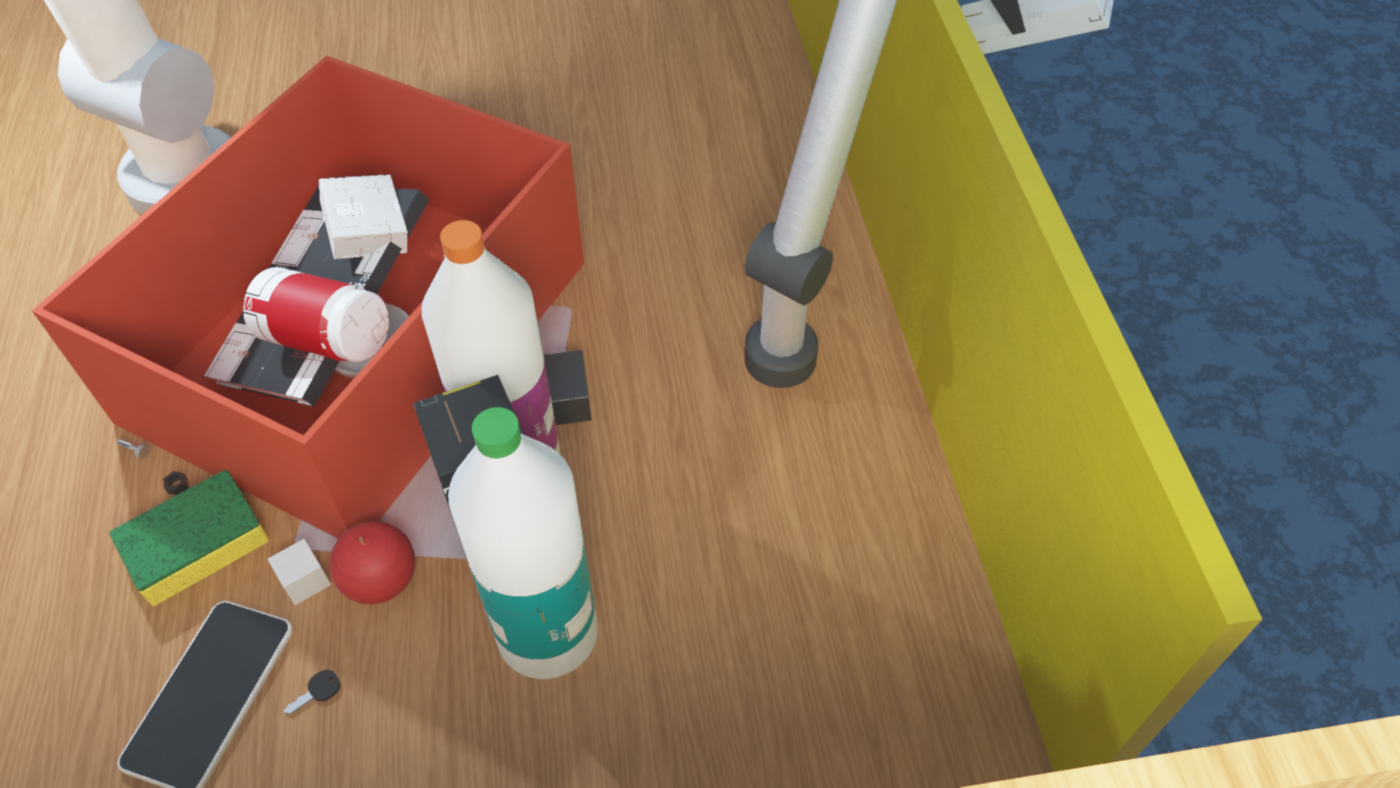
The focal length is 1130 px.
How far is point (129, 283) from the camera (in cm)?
105.9
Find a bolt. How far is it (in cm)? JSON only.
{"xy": [138, 449], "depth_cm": 108.3}
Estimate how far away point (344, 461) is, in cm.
95.9
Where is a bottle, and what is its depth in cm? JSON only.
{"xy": [525, 547], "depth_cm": 78.0}
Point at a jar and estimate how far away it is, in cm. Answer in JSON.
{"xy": [316, 315], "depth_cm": 100.1}
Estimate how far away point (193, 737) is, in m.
0.921
